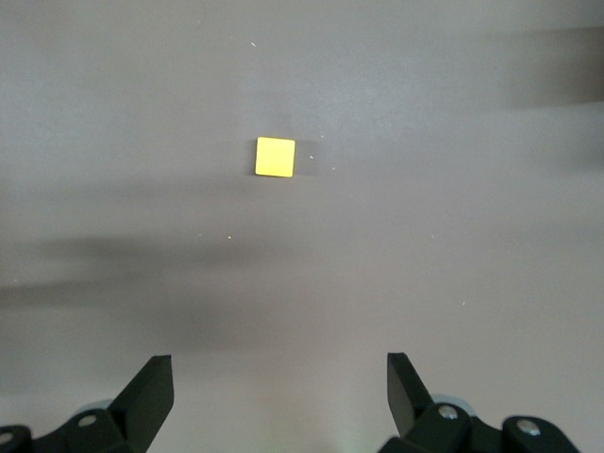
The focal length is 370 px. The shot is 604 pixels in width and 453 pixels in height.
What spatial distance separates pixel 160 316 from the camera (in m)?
0.58

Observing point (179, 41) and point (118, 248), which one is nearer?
point (179, 41)

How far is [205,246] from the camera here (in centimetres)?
55.9

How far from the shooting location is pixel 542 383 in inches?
24.86

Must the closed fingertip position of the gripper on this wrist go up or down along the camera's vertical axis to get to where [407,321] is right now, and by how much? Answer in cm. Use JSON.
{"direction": "down", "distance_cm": 9.3}

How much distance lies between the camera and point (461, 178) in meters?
0.54

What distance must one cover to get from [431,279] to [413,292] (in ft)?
0.11

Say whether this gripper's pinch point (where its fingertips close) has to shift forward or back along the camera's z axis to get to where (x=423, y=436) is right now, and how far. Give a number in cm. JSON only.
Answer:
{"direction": "back", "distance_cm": 7.0}

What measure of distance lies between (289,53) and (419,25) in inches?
7.15

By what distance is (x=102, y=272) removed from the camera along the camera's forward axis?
564mm

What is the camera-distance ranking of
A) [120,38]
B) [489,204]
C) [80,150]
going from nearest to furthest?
[120,38] → [80,150] → [489,204]

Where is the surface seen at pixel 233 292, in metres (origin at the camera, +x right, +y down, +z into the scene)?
(-0.112, 0.101, 0.577)

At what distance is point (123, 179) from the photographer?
53.2 centimetres

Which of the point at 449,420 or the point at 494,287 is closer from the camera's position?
the point at 449,420

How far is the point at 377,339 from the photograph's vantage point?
1.977 feet

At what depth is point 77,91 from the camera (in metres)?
0.50

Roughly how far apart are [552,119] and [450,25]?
0.667 ft

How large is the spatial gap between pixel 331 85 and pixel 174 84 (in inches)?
8.61

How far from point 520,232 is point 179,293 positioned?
0.54m

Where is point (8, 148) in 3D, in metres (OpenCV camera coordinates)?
(-0.423, -0.113, 0.517)

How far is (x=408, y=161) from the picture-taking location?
1.759ft

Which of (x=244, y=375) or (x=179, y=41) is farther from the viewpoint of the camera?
(x=244, y=375)

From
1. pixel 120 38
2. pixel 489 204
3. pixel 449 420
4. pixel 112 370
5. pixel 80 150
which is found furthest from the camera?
pixel 112 370

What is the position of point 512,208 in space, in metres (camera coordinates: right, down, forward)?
(0.320, -0.031, 0.556)

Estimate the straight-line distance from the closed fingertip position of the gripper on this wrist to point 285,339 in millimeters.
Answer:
452

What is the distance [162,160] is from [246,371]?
14.35 inches

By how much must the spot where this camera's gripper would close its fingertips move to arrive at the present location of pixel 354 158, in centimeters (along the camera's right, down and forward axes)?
(8.4, -16.2, 37.0)
